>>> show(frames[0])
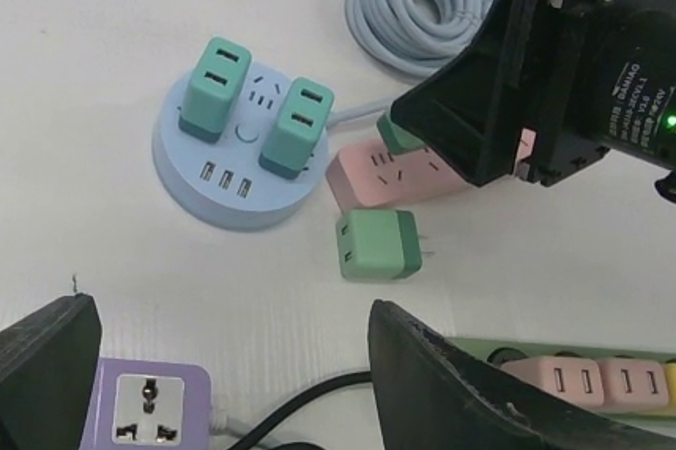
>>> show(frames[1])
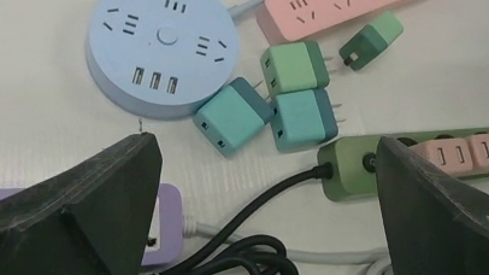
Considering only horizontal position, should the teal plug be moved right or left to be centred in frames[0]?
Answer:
right
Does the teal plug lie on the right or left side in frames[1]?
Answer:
right
